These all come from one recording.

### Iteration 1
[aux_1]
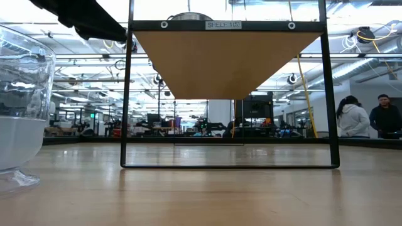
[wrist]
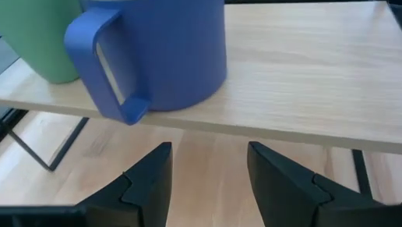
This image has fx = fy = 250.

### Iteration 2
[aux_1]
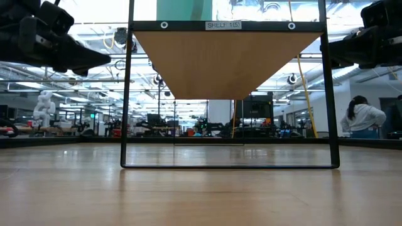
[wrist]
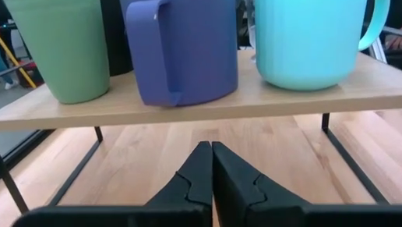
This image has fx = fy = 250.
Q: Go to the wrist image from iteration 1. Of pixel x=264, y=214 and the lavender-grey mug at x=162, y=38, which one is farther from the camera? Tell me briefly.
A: the lavender-grey mug at x=162, y=38
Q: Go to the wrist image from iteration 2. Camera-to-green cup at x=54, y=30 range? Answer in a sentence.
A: That's 21.3 cm.
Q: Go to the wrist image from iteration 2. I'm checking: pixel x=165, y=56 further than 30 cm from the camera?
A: no
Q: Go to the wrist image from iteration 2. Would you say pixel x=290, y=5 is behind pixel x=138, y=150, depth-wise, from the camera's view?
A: no
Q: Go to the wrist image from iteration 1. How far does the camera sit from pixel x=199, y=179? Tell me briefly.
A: Estimated at 32.0 cm.
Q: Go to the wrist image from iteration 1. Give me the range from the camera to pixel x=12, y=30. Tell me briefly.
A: 19.5 cm.
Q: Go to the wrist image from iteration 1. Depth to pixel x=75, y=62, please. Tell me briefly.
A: Close to 13.8 cm.
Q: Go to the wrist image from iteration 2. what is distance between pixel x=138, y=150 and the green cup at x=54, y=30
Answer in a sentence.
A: It's about 25.1 cm.
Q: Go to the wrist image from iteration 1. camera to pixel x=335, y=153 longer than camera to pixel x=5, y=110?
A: no
